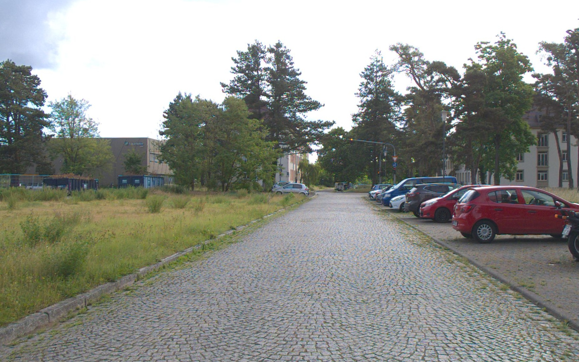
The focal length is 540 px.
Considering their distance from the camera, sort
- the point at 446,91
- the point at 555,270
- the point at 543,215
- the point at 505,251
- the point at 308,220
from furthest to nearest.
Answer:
the point at 446,91, the point at 308,220, the point at 543,215, the point at 505,251, the point at 555,270

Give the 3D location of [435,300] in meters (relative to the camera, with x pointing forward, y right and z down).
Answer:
(6.93, 1.89, 1.47)

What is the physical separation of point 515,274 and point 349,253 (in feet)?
11.1

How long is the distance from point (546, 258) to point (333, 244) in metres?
4.71

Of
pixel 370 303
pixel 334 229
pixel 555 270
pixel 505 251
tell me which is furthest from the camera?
pixel 334 229

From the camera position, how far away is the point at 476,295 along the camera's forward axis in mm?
7356

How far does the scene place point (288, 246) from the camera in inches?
518

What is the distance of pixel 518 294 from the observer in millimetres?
7743

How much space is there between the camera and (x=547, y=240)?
47.9ft

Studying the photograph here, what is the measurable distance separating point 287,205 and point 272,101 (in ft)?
144

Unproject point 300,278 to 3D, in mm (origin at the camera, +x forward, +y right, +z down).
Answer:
(8511, 173, 1472)

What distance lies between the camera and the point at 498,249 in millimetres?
12981

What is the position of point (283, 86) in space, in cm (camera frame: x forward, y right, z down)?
(7369, -85, -1232)

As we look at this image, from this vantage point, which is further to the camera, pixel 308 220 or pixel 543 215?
pixel 308 220

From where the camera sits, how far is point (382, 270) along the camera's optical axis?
9.28 meters

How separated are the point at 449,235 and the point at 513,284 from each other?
8.25 m

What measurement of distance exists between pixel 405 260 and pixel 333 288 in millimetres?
3226

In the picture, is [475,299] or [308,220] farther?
[308,220]

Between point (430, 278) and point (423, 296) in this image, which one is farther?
point (430, 278)

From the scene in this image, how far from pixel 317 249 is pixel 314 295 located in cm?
487

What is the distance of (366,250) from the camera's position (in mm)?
12011

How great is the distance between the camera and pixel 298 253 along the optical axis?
1160 centimetres

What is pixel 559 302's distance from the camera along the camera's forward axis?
23.2 feet
